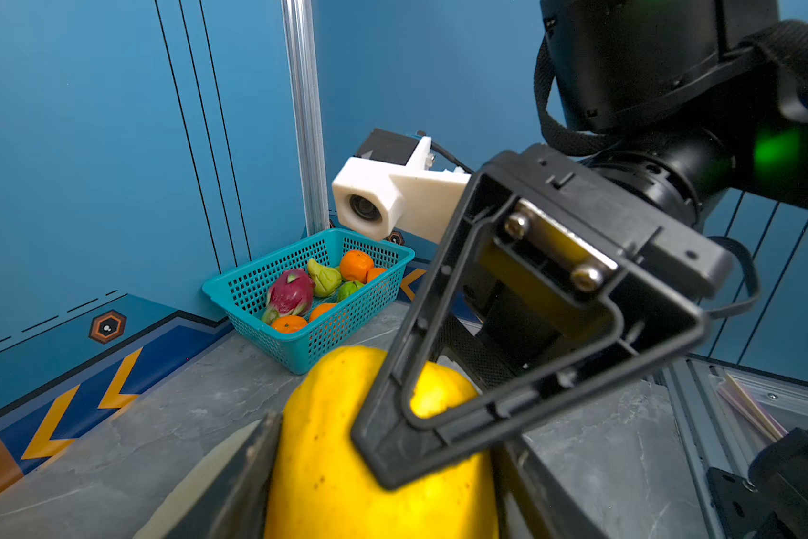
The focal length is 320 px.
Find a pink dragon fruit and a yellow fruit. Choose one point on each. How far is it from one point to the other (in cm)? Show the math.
Pink dragon fruit: pixel (288, 301), depth ≈ 61.4 cm
Yellow fruit: pixel (327, 498), depth ≈ 6.9 cm
Gap across the image ≈ 17.7 cm
Depth gap = 61.4 − 6.9 = 54.5 cm
Distance = √(gap across the image² + depth gap²) = √(17.7² + 54.5²) = 57.3 cm
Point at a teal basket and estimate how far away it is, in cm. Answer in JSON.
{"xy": [238, 289], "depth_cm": 63.5}
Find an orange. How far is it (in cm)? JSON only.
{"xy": [355, 267], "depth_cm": 69.8}
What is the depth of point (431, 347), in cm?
8.8
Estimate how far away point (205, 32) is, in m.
0.53
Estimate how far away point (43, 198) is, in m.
0.40
